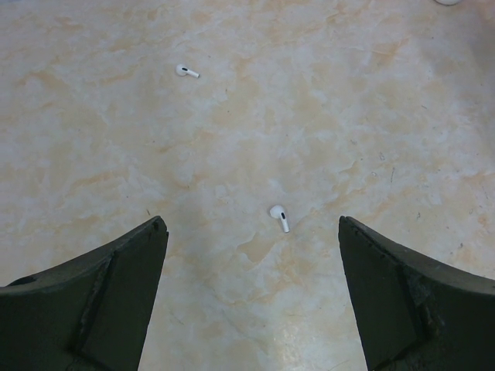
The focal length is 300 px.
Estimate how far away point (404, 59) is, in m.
0.403
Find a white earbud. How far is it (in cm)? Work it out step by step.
Pixel: (277, 212)
Opposite edges: (273, 207), (288, 224)
Span in pixels = √((288 − 273)² + (224 − 207)²) = 23 px
Physical span ≈ 2.6 cm
Distance = focal length × physical span / span in pixels = 300 × 2.6 / 23 = 33.9 cm
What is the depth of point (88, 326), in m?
0.079
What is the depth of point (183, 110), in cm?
39.6
